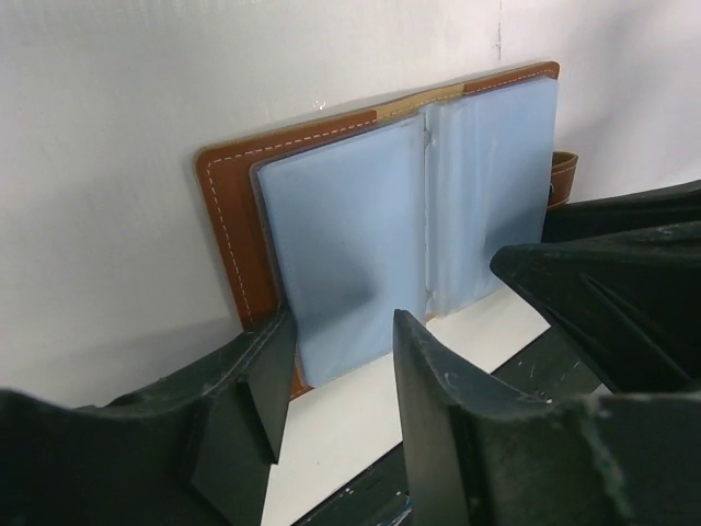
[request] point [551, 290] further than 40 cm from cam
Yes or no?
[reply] No.
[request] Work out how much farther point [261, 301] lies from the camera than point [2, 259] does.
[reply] Roughly 4.3 cm.
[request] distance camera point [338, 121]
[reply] Roughly 13.2 cm.
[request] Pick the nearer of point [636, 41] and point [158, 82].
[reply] Point [158, 82].
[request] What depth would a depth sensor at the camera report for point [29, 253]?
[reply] Roughly 10.1 cm.
